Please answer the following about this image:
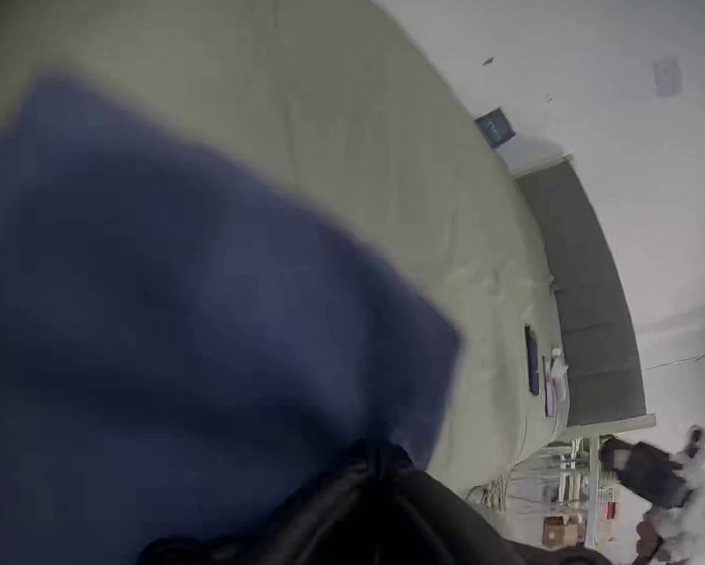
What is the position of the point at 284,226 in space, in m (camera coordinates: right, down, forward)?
(-0.037, -0.031, 0.154)

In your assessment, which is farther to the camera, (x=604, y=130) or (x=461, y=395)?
(x=604, y=130)

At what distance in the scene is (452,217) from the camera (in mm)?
360

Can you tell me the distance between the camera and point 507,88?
90.4 centimetres

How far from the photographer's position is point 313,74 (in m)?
0.23

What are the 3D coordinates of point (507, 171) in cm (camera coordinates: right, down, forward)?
(67.0, -51.9, 112.6)

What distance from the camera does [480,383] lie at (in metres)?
0.30

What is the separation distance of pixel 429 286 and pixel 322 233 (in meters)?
0.13

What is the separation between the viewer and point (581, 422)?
0.66m

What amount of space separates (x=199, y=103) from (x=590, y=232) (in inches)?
49.36

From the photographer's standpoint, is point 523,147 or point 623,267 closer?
point 523,147

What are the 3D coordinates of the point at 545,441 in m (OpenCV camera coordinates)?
(0.476, 0.383, 0.535)

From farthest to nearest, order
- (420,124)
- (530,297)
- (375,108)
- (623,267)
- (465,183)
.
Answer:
(623,267)
(530,297)
(465,183)
(420,124)
(375,108)

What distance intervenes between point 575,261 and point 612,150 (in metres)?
0.78

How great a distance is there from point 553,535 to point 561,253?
12.947 ft

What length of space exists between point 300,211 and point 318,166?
5.1cm

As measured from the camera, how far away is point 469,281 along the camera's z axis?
13.41 inches

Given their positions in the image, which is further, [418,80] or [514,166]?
[514,166]

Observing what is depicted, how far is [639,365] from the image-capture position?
60.0 centimetres

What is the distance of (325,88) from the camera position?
23.5 cm

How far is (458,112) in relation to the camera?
2.454 feet

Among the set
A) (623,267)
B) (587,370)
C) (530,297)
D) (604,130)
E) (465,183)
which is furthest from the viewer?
(623,267)

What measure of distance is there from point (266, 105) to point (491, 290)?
0.38 meters
